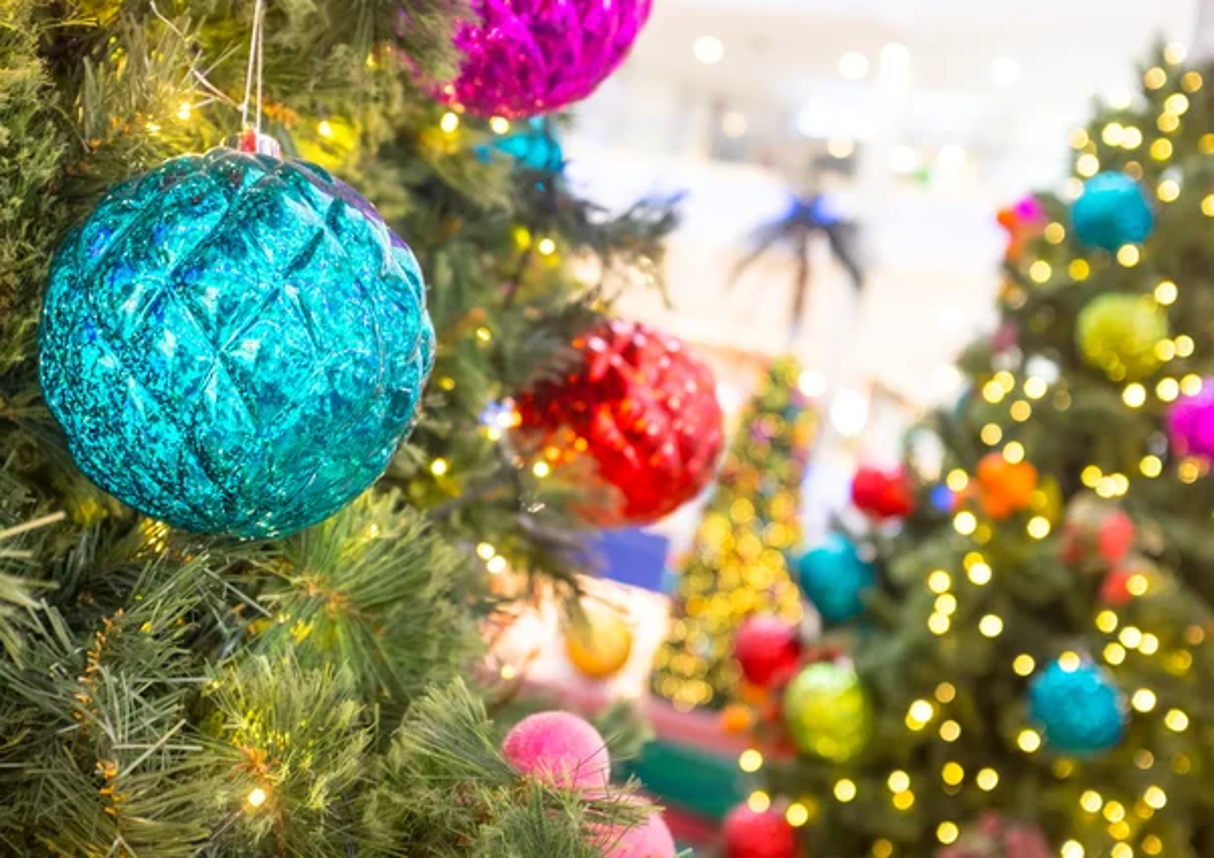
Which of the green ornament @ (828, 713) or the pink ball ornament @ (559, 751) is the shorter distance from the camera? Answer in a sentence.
In this photo, of the green ornament @ (828, 713) and the pink ball ornament @ (559, 751), the one closer to the camera is the pink ball ornament.
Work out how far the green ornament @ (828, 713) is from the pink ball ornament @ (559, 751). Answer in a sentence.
The segment joining the green ornament @ (828, 713) and the pink ball ornament @ (559, 751) has a length of 1387 millimetres.
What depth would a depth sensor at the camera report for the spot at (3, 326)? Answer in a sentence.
The spot at (3, 326) has a depth from the camera of 1065 millimetres.
